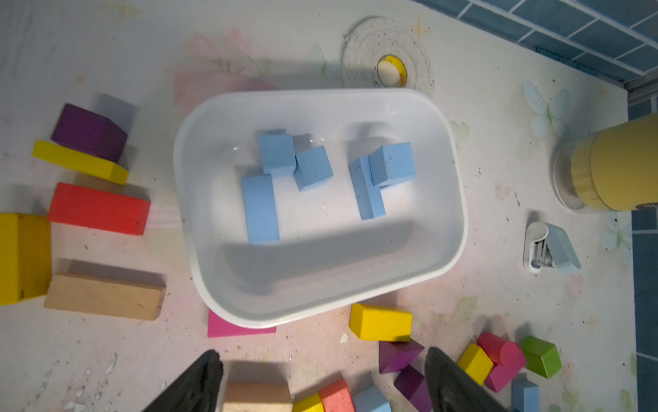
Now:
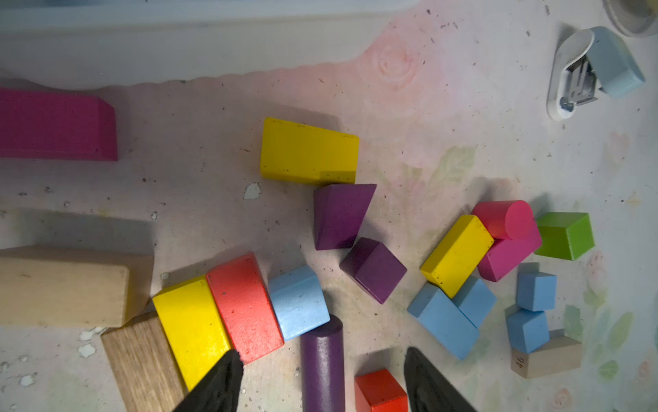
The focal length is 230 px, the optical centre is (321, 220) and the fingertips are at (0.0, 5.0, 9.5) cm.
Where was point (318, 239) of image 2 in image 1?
[382, 369]
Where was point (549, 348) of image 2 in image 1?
out of view
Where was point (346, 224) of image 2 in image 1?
[401, 363]
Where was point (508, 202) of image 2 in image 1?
[501, 339]
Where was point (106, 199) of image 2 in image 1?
[267, 350]
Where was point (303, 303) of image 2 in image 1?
[376, 410]
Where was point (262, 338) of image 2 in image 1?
out of view
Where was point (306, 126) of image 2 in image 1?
[384, 311]
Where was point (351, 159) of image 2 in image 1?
[408, 327]
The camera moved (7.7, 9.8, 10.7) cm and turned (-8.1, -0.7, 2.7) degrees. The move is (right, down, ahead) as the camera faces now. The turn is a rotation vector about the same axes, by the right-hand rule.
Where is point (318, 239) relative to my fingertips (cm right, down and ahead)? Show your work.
Same point in image 1: (382, 369)
Lens distortion: small, but non-square pixels can throw off triangulation
Estimated depth ≈ 15.6 cm
Right of the camera = (x - centre x) × depth / focal length = (318 - 321) × 15.6 / 230 = -0.2 cm
Down from the camera = (y - centre y) × depth / focal length = (239 - 220) × 15.6 / 230 = 1.3 cm
From the fingertips = (right, down, depth) - fingertips = (-0.2, 1.3, 15.6) - (0.0, 5.0, 9.5) = (-0.2, -3.7, 6.1) cm
Between the fingers? no
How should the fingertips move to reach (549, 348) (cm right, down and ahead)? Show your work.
Same point in image 1: out of view, so can't triangulate
Estimated depth ≈ 22.4 cm
Right of the camera ≈ 22.3 cm
Down from the camera ≈ 11.6 cm
From the fingertips = (right, down, depth) - fingertips = (22.3, 11.6, 22.4) - (0.0, 5.0, 9.5) = (22.3, 6.6, 12.9) cm
Between the fingers? no
